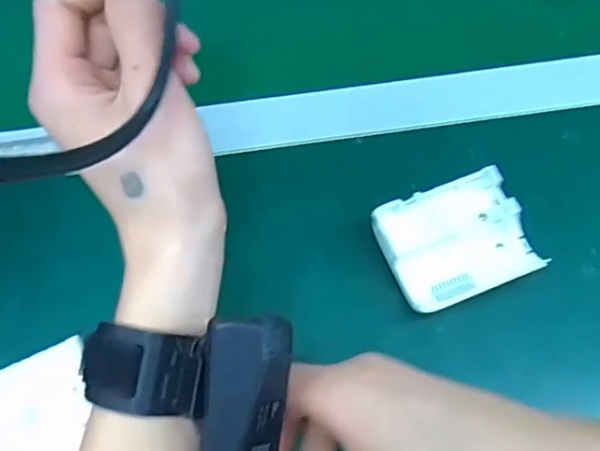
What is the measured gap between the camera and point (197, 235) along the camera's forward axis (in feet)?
0.856

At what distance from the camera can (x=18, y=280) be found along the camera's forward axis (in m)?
0.421

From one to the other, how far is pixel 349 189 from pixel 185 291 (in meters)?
0.162

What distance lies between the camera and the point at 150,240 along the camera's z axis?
9.89 inches

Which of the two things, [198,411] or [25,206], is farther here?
[25,206]

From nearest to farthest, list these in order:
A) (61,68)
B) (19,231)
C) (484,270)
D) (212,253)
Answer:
(61,68), (212,253), (484,270), (19,231)

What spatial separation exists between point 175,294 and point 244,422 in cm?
6.1

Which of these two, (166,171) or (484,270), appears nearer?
(166,171)

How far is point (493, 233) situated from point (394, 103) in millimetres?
131

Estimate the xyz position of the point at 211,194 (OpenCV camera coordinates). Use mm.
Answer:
(-40, -14, 263)

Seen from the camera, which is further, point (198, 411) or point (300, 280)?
point (300, 280)

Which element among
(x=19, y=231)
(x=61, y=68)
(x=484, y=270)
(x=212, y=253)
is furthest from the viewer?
(x=19, y=231)

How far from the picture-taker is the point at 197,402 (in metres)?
0.246

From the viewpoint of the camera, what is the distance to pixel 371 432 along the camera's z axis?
235mm

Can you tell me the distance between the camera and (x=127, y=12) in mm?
236

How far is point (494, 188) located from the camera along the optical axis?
1.177 feet

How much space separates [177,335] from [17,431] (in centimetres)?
13.5

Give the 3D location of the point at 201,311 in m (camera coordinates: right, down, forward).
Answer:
(-0.044, 0.039, 0.266)

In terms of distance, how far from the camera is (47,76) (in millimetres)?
243

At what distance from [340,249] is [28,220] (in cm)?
23.0

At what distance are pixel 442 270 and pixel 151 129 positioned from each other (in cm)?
19.2

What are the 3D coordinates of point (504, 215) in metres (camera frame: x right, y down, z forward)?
(0.124, -0.006, 0.356)

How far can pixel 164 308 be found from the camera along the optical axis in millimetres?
254
